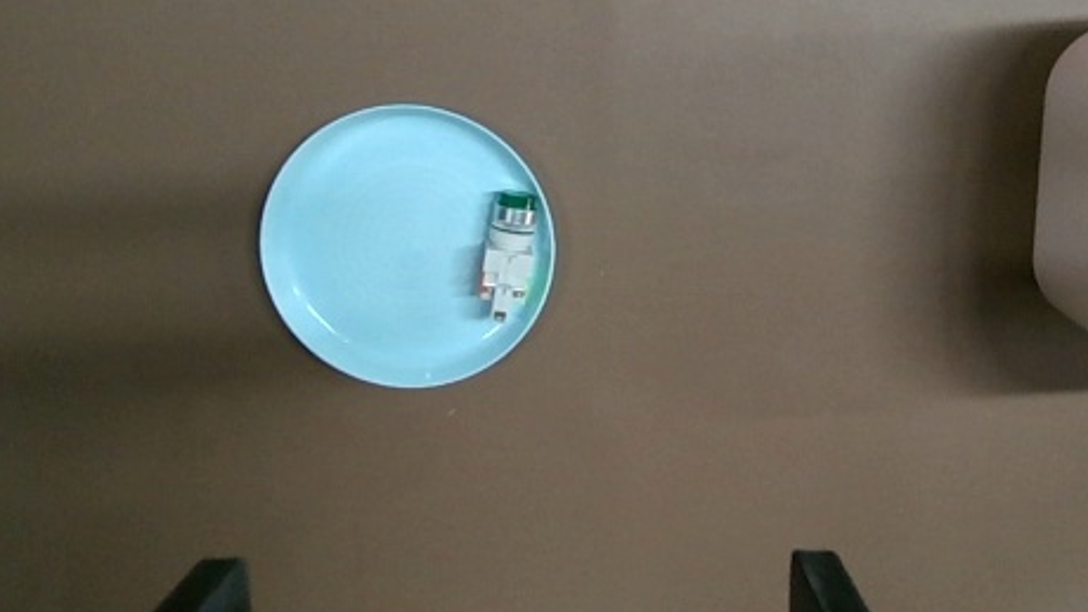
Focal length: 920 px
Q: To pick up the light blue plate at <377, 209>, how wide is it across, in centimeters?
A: 18.6 cm.
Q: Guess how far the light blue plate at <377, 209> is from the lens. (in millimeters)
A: 587 mm.
